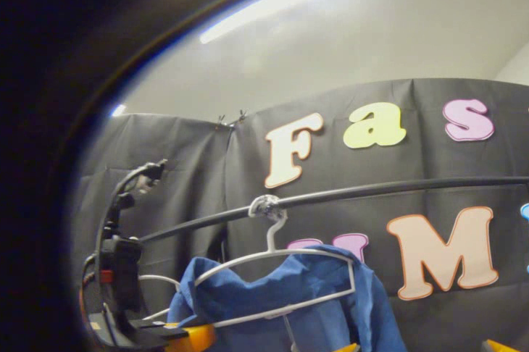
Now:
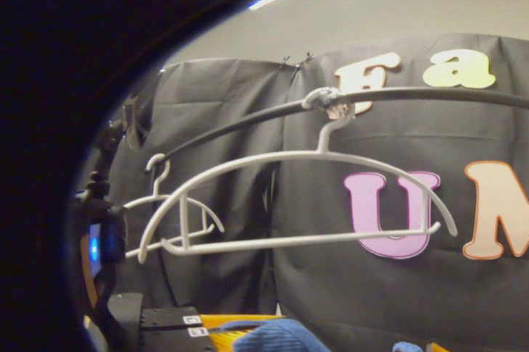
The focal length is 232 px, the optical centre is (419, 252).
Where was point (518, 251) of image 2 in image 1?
[445, 286]
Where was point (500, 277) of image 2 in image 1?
[437, 309]
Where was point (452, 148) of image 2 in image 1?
[375, 207]
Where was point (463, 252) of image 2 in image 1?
[398, 296]
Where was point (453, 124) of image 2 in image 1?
[371, 185]
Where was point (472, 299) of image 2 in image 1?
[418, 332]
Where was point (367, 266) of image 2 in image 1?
hidden
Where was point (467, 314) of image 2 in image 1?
[417, 346]
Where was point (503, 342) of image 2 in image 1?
out of view
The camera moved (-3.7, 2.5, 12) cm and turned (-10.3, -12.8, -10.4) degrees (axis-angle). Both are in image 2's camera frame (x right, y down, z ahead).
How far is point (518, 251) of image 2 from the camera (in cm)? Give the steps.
Match in image 1: (445, 286)
Lens distortion: too large to triangulate
Depth by eye ≈ 61.1 cm
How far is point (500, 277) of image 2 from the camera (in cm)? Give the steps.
Match in image 1: (437, 309)
Lens distortion: too large to triangulate
Depth by eye ≈ 64.7 cm
